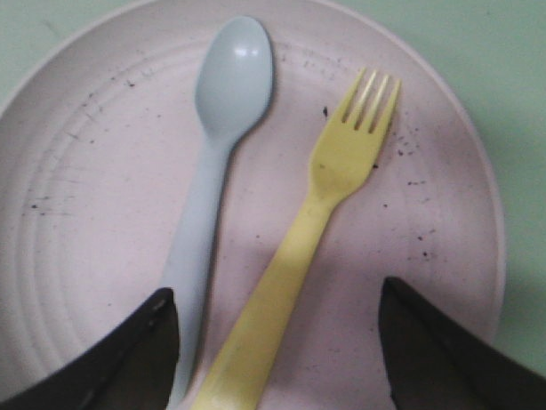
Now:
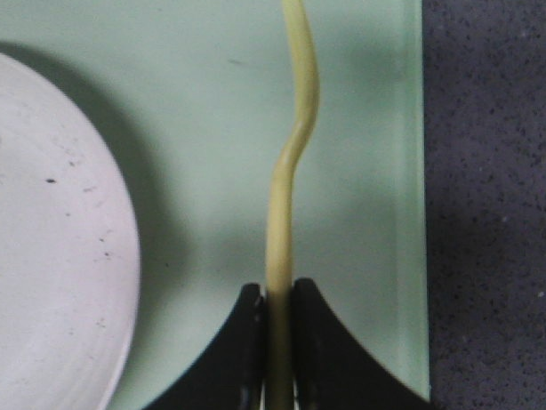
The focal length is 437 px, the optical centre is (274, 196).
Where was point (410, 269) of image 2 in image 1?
out of view
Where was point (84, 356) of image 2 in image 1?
hidden
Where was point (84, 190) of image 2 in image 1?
[408, 183]
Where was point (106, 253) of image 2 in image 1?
[424, 253]
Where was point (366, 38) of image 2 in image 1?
out of view
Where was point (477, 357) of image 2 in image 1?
out of view
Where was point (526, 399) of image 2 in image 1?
out of view
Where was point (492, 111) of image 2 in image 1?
out of view
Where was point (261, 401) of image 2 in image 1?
on the gripper
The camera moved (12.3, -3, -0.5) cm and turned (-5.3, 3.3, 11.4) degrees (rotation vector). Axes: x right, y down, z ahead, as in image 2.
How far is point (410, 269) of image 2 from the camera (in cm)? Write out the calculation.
Match in image 1: out of view, so can't triangulate
Depth ≈ 18.4 cm
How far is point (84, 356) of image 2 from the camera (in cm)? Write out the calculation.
Match in image 1: hidden, so can't triangulate
Depth ≈ 18.2 cm
